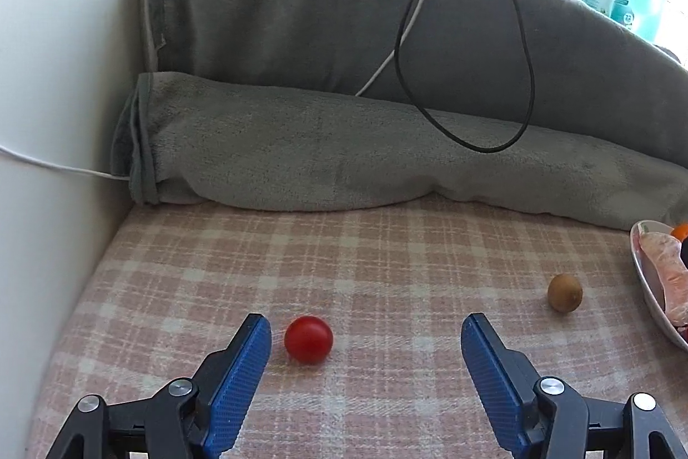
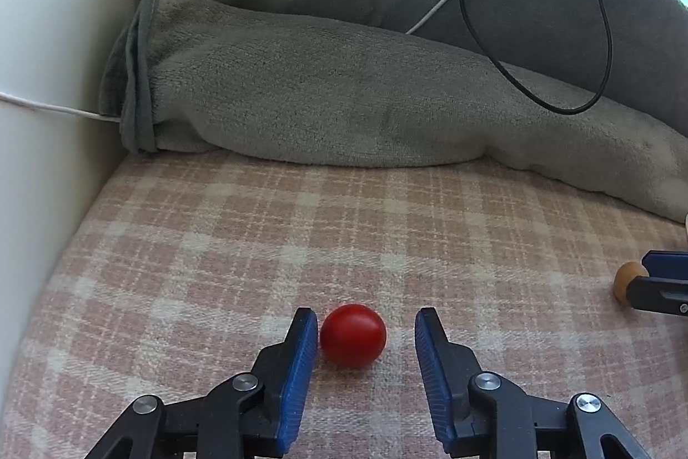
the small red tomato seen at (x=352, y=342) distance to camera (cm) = 12.0
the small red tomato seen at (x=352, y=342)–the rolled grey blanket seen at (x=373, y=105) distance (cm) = 13.8
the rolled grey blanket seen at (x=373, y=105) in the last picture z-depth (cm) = 19.5
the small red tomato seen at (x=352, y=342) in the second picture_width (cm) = 2.5
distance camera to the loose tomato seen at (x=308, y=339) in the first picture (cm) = 16.4
